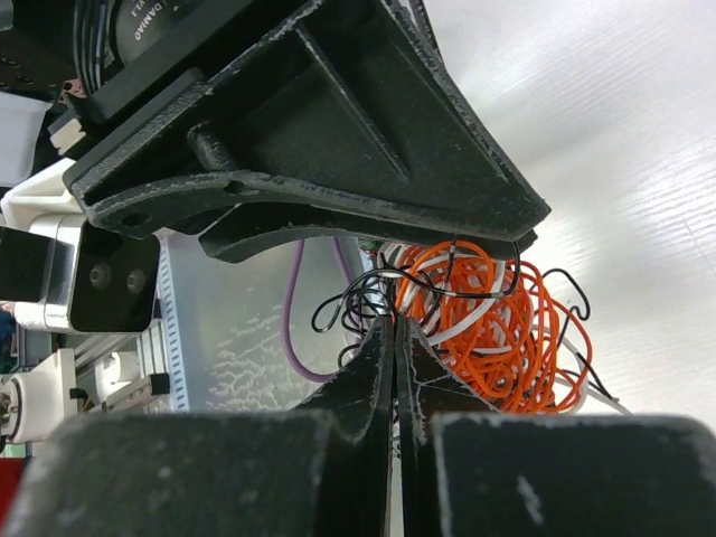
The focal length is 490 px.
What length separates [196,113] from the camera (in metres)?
0.133

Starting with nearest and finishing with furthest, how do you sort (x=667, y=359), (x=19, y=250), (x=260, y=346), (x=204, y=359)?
(x=19, y=250), (x=667, y=359), (x=260, y=346), (x=204, y=359)

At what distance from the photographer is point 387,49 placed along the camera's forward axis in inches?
5.25

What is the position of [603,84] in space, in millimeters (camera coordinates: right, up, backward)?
(173, 130, -325)

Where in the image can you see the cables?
(487, 319)

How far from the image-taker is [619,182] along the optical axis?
314 millimetres

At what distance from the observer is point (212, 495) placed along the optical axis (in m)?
0.032

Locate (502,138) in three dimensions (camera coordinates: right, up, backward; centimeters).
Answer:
(11.5, 10.4, -37.5)

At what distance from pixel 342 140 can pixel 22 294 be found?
11.9 centimetres

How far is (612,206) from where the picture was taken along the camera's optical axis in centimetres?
31.5

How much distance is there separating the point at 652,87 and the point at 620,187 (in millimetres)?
68

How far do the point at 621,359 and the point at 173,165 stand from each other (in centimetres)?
29.3

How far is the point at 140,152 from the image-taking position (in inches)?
5.24

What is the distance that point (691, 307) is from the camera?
0.916ft

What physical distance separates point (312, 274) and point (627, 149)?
313 millimetres

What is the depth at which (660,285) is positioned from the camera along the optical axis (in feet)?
0.958

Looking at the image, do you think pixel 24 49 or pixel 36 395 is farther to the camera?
pixel 36 395

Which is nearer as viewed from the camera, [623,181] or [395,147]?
[395,147]
